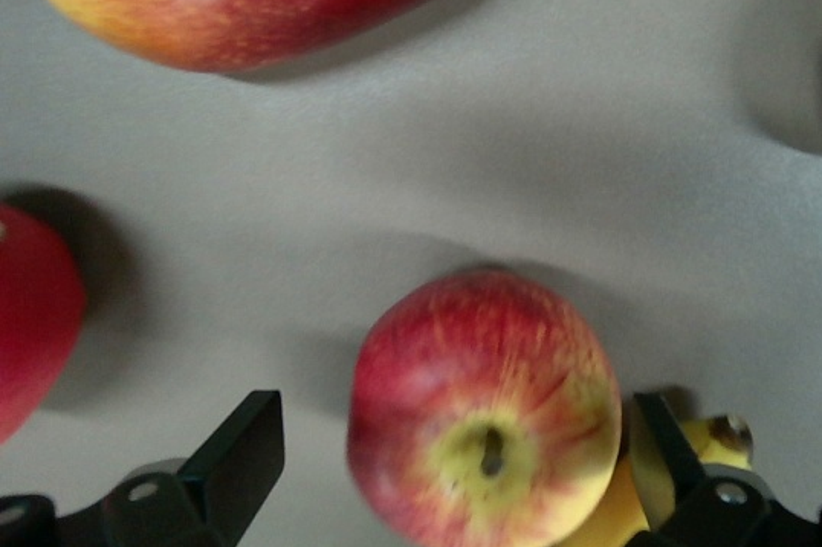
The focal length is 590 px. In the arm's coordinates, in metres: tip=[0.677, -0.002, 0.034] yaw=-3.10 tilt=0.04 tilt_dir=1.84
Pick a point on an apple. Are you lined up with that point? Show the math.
Apple: pixel (482, 419)
Where the gripper would land: (456, 426)
Offset right in the image: about 0.008 m
Offset up in the image: about 0.016 m
Image right, in the arm's axes = (cos(yaw), sin(yaw)) = (cos(-3.10), sin(-3.10)) = (-0.999, -0.042)
Image up, in the arm's axes = (-sin(yaw), cos(yaw)) = (0.042, -0.999)
Move = offset right * image right + offset up * image up = 0.008 * (-0.999, -0.042) + 0.016 * (0.042, -0.999) = (-0.007, -0.016) m
Goal = tip + move = (0.677, -0.002) + (-0.007, -0.016) = (0.670, -0.018) m
Distance to move = sqrt((-0.007)^2 + (-0.016)^2) = 0.017 m
Lined up (within 0.02 m)? 0.017 < 0.02, so yes
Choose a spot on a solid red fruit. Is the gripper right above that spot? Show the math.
Solid red fruit: pixel (31, 318)
Where the gripper would land: (456, 426)
Offset right in the image: about -0.112 m
Offset up in the image: about 0.035 m
Image right, in the arm's axes = (cos(yaw), sin(yaw)) = (cos(-3.10), sin(-3.10)) = (-0.999, -0.042)
Image up, in the arm's axes = (-sin(yaw), cos(yaw)) = (0.042, -0.999)
Move = offset right * image right + offset up * image up = -0.112 * (-0.999, -0.042) + 0.035 * (0.042, -0.999) = (0.113, -0.030) m
Goal = tip + move = (0.677, -0.002) + (0.113, -0.030) = (0.790, -0.032) m
Distance to move = sqrt(0.113^2 + (-0.030)^2) = 0.117 m
Lined up (within 0.02 m)? 0.117 >= 0.02, so no
